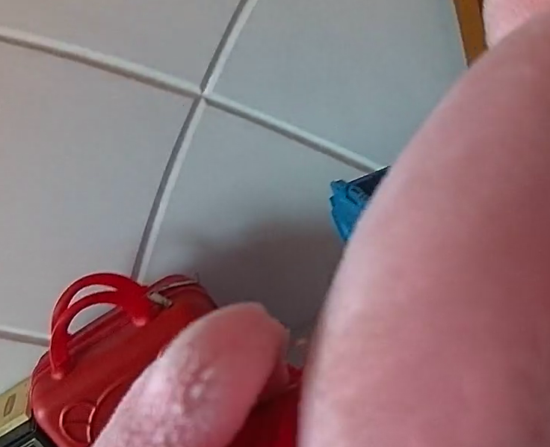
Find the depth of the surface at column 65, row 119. 67.7 cm
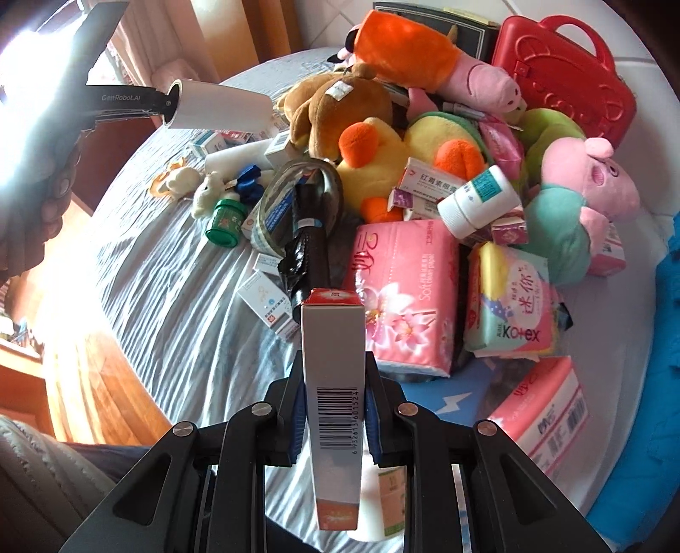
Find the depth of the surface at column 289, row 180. 23.4 cm
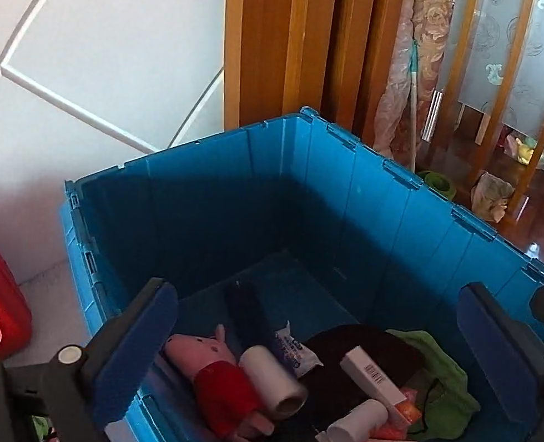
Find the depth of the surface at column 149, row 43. 55.3 cm
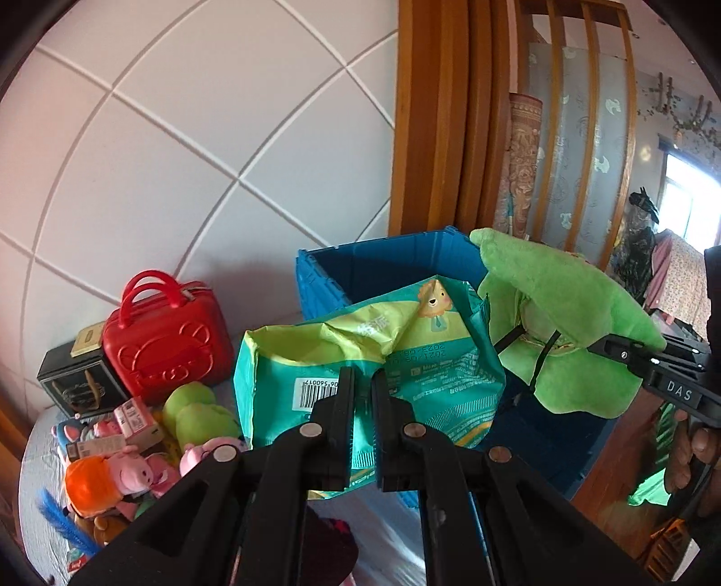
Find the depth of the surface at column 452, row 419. 12.8 cm
